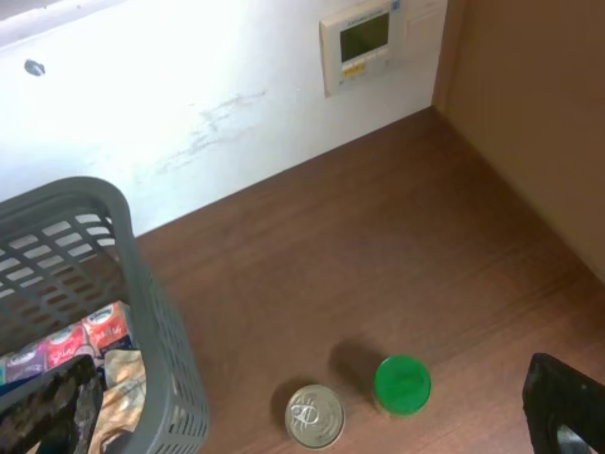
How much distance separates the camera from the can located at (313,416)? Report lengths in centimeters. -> Roughly 51.4 centimeters.
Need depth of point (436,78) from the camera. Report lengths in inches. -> Roughly 29.7 inches.
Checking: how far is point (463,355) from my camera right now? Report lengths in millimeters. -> Roughly 561 millimeters.
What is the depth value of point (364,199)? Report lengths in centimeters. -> Roughly 71.1 centimeters.
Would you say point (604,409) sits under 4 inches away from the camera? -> Yes.
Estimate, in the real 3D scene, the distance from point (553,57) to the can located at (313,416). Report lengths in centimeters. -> Roughly 55.8 centimeters.
